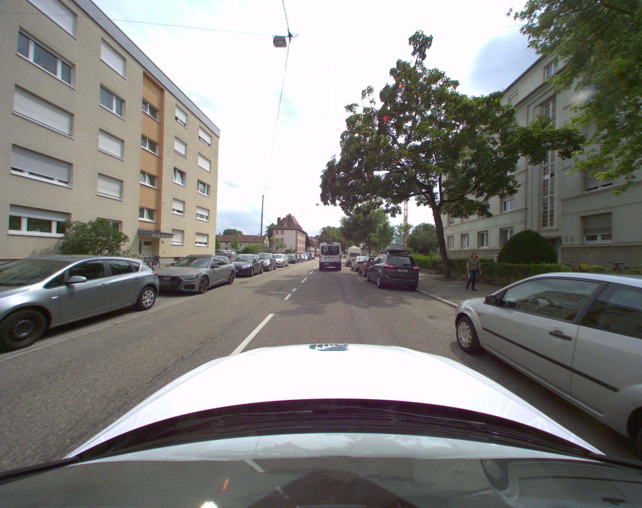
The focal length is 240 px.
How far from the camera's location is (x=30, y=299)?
4.05 m

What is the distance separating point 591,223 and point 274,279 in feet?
63.1

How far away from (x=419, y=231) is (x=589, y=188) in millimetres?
41030

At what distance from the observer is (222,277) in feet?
36.6

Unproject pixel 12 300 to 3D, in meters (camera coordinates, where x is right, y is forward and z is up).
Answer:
(-4.94, 3.79, -0.75)

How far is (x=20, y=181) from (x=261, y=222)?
1043 inches

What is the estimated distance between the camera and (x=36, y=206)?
472 inches

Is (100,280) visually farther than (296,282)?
No

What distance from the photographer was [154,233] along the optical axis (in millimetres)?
18027

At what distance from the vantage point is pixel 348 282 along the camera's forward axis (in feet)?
42.1

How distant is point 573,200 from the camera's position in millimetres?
15184

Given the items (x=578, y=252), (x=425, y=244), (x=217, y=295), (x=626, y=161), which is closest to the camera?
(x=626, y=161)

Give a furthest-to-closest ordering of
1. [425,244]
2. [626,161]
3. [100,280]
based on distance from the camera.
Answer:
[425,244], [626,161], [100,280]

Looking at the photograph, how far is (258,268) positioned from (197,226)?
12034mm

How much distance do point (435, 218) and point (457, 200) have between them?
7.94ft

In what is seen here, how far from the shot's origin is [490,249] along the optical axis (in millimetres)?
22816

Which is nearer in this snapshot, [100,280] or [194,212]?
[100,280]

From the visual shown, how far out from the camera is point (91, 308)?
5.11 metres

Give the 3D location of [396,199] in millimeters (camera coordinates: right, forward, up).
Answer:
(3437, 11667, 2546)

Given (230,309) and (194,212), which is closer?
(230,309)

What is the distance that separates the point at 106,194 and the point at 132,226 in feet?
8.43

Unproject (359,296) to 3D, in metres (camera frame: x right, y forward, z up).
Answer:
(1.25, 8.77, -1.57)

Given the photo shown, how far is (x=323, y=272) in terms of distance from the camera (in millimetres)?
19503
